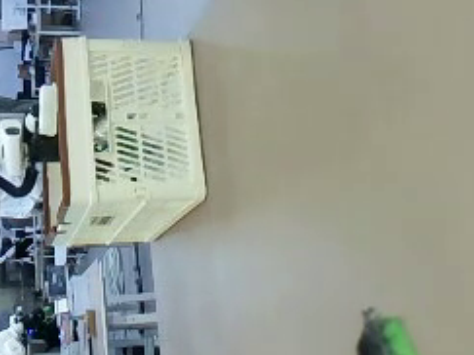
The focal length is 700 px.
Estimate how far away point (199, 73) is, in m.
1.052
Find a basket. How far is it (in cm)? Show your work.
Pixel: (133, 155)
Endpoints: (62, 141), (199, 142)
Apparent size = √((199 − 62)² + (142 − 141)²) = 137 px
True size ≈ 20.0 cm
Distance = focal length × true size ÷ apparent size = 700 × 20.0 ÷ 137 = 102.2 cm
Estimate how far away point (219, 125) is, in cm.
96.2
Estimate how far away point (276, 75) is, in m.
0.769
